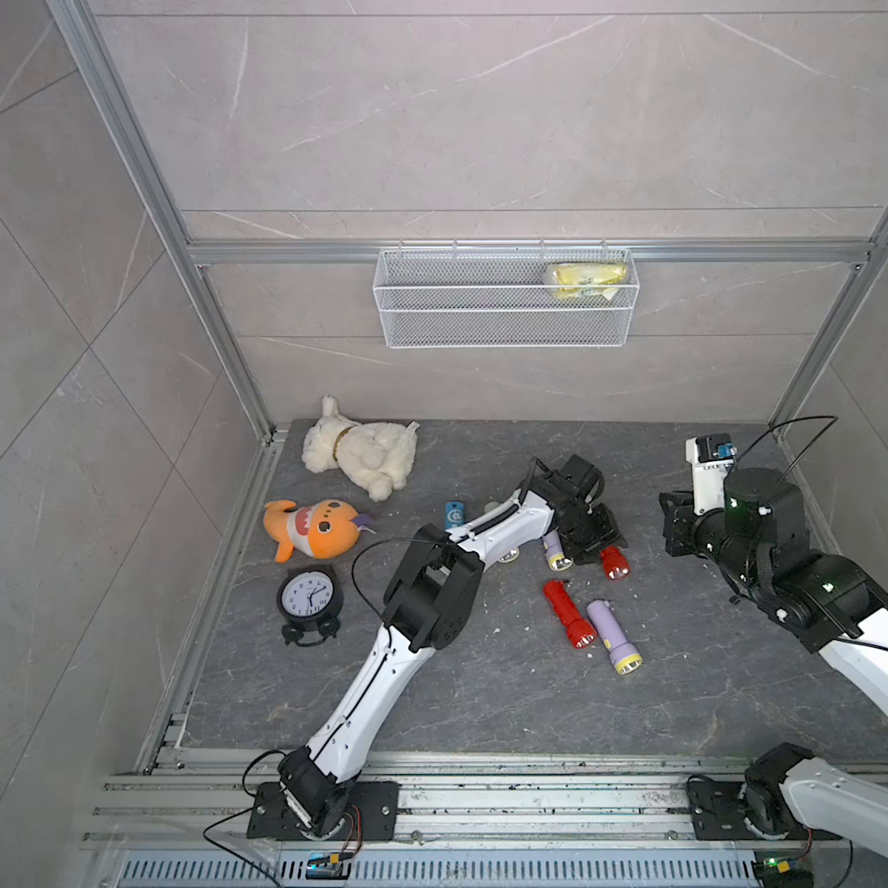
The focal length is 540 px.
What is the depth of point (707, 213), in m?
0.91
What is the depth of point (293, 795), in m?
0.65
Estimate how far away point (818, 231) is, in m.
0.94
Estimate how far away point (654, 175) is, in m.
0.85
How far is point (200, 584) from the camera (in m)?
1.04
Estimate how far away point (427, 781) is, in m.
0.78
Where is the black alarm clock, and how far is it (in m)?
(310, 597), 0.936 m
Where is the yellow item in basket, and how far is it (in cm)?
(580, 278), 86.2 cm
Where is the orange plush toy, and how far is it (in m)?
(320, 528), 0.953 m
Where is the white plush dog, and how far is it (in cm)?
(379, 456), 104.1 cm
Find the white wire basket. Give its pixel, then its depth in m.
(546, 297), 0.910 m
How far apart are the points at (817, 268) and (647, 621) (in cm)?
71.1
